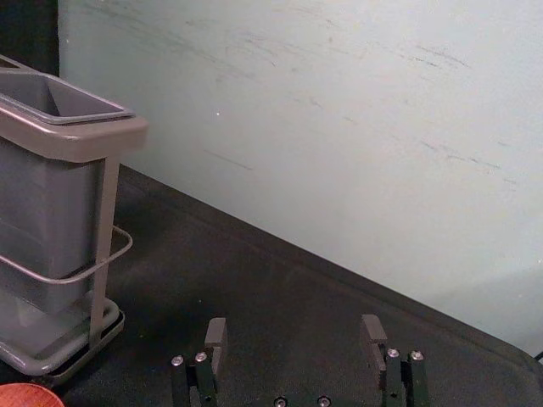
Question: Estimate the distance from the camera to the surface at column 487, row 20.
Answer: 53.8 centimeters

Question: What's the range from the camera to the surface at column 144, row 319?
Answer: 26.7 centimeters

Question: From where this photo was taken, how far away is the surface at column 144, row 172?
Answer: 85.6 centimeters

